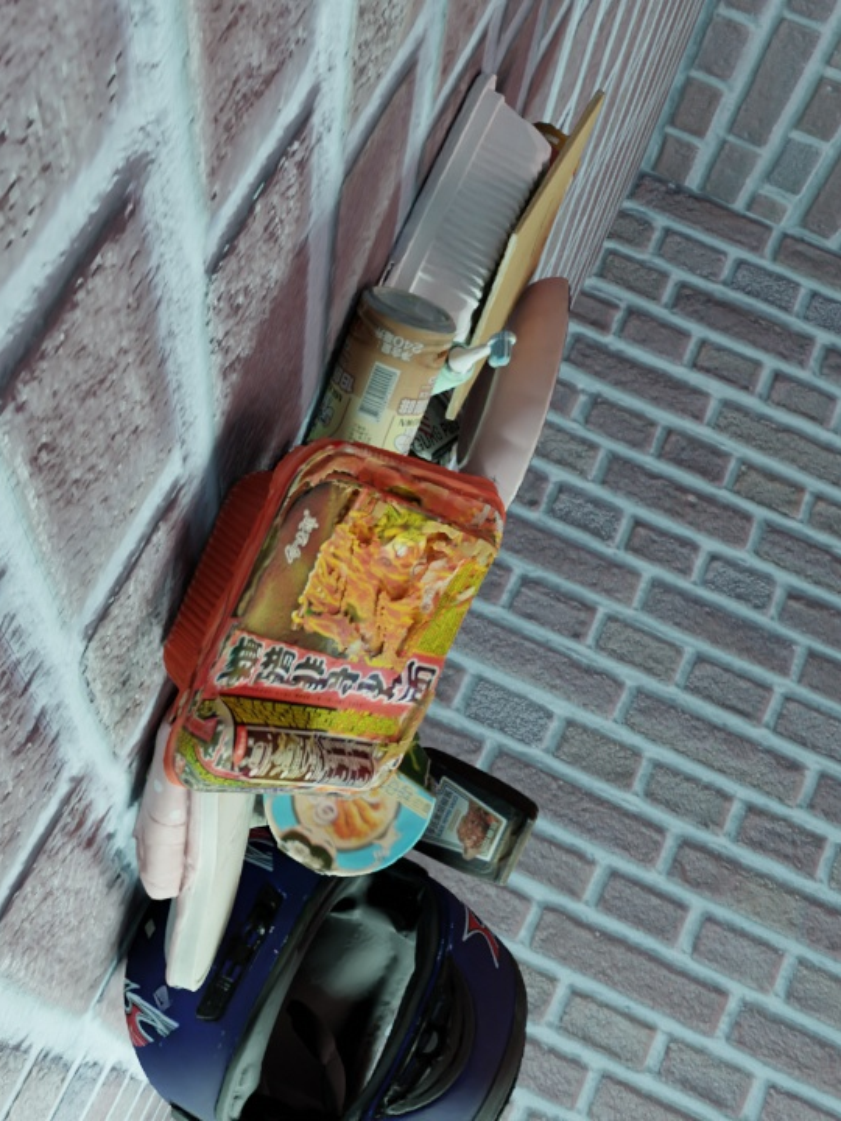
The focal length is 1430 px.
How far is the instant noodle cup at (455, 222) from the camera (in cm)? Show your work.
Endpoints: (493, 76), (396, 289)
True size: about 14.9 cm
Size in the image = sqrt((493 - 396)^2 + (289 - 76)^2) = 234 px
Distance = focal length * true size / size in the image = 1430 * 14.9 / 234 = 91.1 cm
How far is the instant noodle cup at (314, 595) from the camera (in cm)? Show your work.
Endpoints: (394, 453), (250, 793)
True size: about 18.8 cm
Size in the image = sqrt((394 - 250)^2 + (793 - 453)^2) = 369 px
Distance = focal length * true size / size in the image = 1430 * 18.8 / 369 = 72.9 cm
